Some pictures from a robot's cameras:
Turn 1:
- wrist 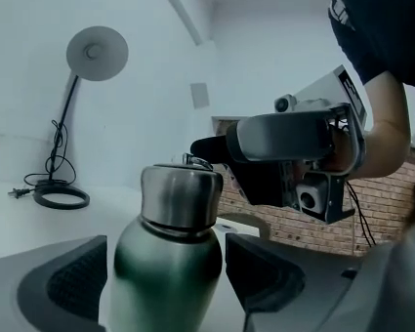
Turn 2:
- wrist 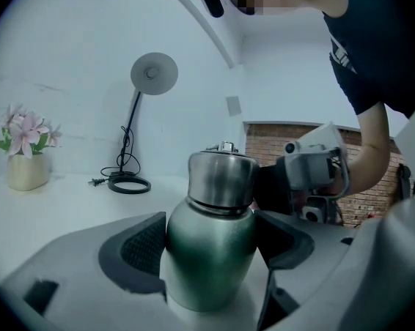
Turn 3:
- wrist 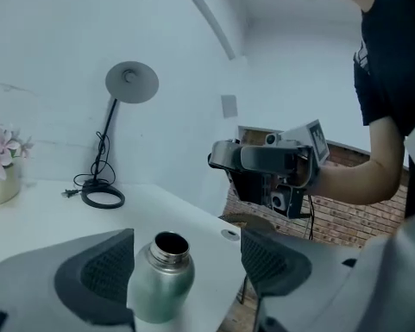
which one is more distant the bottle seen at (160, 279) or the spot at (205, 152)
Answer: The spot at (205, 152).
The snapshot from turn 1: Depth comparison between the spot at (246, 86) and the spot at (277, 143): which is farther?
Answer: The spot at (246, 86).
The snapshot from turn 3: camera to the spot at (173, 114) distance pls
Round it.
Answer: 73 centimetres.
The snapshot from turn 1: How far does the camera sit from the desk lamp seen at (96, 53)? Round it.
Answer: 25 centimetres.
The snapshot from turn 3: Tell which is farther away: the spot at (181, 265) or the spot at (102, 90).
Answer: The spot at (102, 90).
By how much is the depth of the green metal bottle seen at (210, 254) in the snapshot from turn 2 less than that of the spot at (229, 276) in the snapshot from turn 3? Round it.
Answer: 16 centimetres.
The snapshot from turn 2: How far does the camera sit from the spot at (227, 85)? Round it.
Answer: 109 centimetres.
